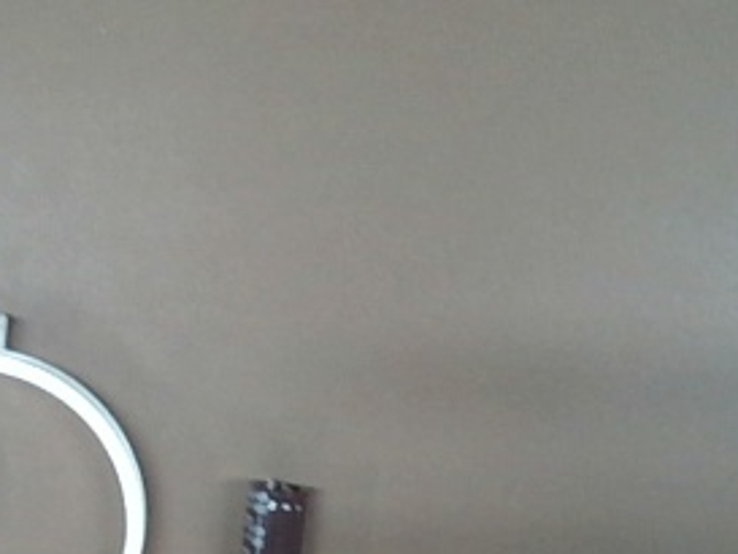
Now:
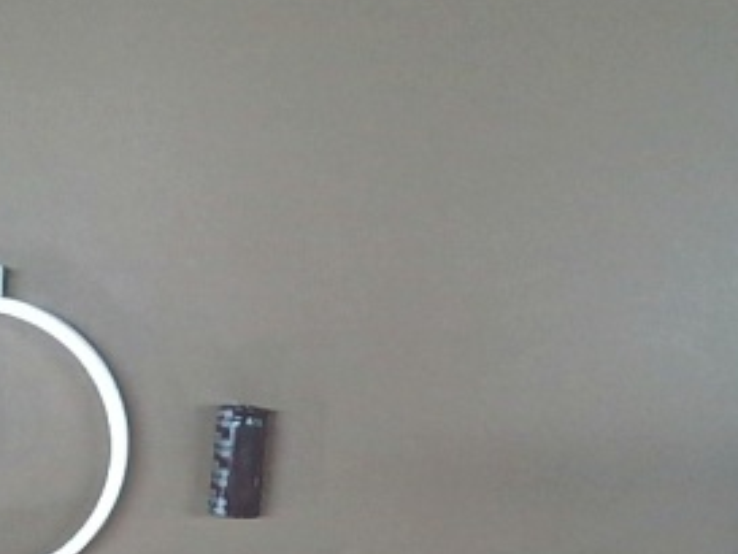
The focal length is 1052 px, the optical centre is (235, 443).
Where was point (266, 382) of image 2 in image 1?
[305, 456]
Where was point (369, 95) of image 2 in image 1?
[436, 128]
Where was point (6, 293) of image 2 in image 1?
[10, 345]
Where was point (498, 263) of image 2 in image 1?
[578, 327]
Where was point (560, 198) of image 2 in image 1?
[653, 254]
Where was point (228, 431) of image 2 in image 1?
[261, 516]
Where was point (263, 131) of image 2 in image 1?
[311, 166]
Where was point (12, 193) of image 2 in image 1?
[18, 230]
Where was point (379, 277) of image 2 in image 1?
[440, 339]
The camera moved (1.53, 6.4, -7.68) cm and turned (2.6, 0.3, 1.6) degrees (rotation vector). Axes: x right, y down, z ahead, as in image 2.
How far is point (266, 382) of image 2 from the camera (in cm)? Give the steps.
Match in image 1: (305, 456)
Lens distortion: small
Without the rotation = (305, 456) rotated by (-2.6, -0.3, -1.6) degrees = (301, 502)
Disparity in y = 502 − 382 = 120 px
Pixels from centre = 502 − 443 = 59 px
Depth = (focal length × move down − pixels from centre × move ahead) ÷ disparity = (1052 × 6.4 − 59 × (-7.68)) ÷ 120 = (6732.8 − (-453.12)) ÷ 120 = 7185.92 ÷ 120 = 59.9 cm
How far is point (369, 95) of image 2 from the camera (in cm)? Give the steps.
Match in image 1: (436, 128)
Lens distortion: small
Without the rotation = (436, 128) rotated by (-2.6, -0.3, -1.6) degrees = (420, 174)
Disparity in y = 174 − 95 = 79 px
Pixels from centre = 174 − 443 = -269 px
Depth = (focal length × move down − pixels from centre × move ahead) ÷ disparity = (1052 × 6.4 − (-269) × (-7.68)) ÷ 79 = (6732.8 − 2065.92) ÷ 79 = 4666.88 ÷ 79 = 59.1 cm
